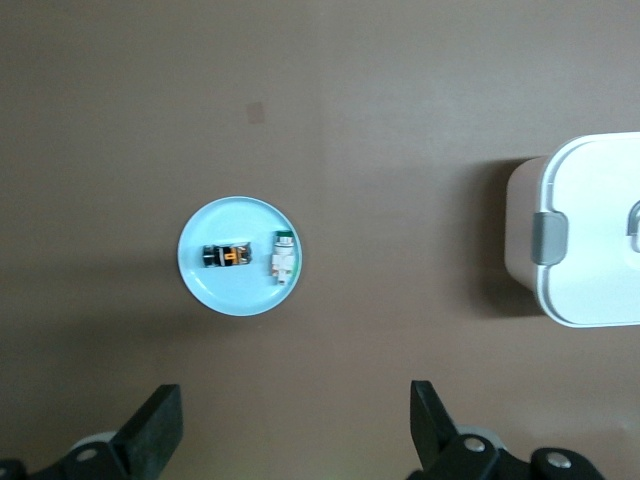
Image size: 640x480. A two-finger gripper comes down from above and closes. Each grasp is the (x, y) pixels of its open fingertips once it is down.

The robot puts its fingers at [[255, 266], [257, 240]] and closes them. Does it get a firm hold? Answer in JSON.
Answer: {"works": false, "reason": "slips"}

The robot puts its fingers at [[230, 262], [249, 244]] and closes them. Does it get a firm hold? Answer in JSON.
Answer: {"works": false, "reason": "finger_hits_object"}

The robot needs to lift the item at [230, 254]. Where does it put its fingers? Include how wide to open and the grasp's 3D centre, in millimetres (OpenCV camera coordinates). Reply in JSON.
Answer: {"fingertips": [[227, 238], [229, 269]], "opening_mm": 48, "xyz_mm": [-145, 15, 593]}

